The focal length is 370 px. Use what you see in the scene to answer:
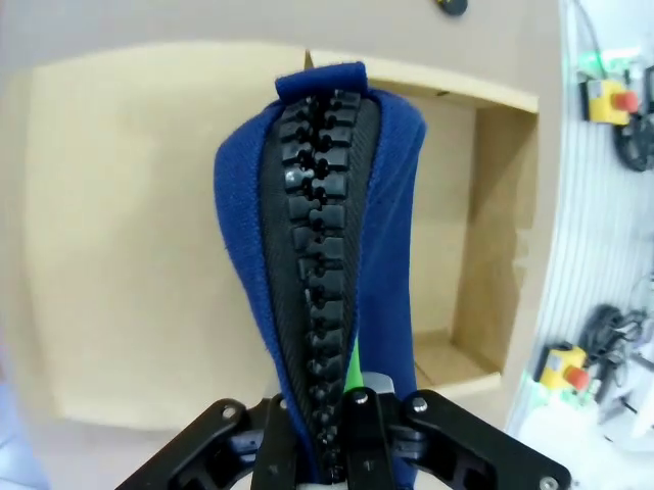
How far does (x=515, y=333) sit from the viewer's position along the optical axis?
28.3 centimetres

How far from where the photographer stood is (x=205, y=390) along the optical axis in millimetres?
226

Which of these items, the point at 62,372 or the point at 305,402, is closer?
the point at 305,402

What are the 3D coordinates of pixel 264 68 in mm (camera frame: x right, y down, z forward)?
(-36, -104, 192)

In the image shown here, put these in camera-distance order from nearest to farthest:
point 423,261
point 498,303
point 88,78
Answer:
point 88,78 → point 498,303 → point 423,261

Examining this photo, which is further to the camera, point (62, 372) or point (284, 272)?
point (62, 372)

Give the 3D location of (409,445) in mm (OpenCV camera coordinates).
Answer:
(25, 59, 99)

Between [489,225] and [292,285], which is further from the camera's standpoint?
[489,225]

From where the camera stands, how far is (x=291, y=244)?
0.093 m

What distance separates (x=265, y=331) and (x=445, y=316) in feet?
0.986

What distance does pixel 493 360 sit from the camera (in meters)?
0.302

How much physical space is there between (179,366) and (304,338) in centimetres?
16.3

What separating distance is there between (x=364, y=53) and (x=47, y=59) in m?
0.274

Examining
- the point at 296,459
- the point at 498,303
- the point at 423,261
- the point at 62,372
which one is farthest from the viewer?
the point at 423,261

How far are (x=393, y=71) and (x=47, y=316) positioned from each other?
0.896ft

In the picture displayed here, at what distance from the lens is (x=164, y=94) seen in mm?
184

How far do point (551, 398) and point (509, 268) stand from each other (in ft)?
1.707

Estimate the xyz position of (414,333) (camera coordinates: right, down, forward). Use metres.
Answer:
(0.086, 0.082, 0.355)

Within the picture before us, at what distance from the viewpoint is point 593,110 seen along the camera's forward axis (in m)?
0.490

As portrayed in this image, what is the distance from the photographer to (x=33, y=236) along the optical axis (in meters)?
0.180

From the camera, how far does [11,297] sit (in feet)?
0.814

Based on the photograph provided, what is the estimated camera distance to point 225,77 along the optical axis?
189mm

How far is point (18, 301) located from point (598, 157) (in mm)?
869
